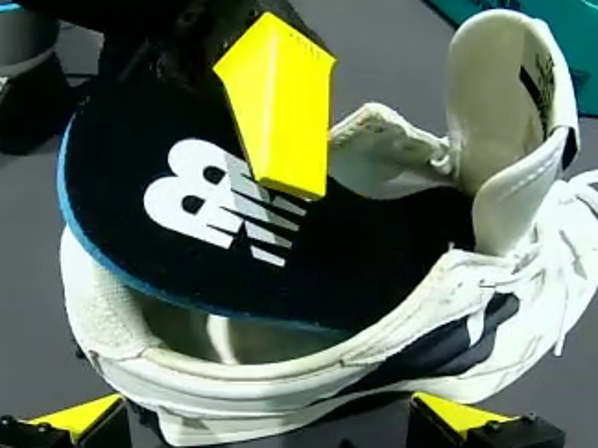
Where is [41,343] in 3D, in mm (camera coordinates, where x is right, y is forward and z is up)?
(-157, 194, -71)

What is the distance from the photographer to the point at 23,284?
218 millimetres

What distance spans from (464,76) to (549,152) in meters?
0.051

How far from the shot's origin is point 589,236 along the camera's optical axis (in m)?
0.178

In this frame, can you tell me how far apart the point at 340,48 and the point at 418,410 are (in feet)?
1.271

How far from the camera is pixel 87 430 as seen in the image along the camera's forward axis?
2.89 inches

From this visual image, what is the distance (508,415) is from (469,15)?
0.468m

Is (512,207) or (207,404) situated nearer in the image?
(512,207)

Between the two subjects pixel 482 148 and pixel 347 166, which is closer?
pixel 482 148

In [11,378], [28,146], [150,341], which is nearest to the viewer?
[150,341]

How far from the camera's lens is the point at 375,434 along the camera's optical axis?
17.4 centimetres

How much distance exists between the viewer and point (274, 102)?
8.4 centimetres

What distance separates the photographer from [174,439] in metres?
0.158

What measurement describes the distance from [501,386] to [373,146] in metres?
0.136

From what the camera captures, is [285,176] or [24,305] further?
[24,305]

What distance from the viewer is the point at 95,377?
0.606 feet

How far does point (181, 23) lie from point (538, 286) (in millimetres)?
183

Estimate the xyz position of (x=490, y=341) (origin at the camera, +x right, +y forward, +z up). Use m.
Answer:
(0.084, 0.150, -0.049)

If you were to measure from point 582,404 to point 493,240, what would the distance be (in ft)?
0.569

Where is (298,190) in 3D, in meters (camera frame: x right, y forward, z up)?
(0.000, 0.087, 0.007)

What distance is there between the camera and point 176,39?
0.127 meters

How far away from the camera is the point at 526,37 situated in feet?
0.286

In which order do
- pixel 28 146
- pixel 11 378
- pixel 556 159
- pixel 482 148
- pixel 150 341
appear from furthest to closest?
pixel 28 146 > pixel 11 378 > pixel 482 148 > pixel 150 341 > pixel 556 159
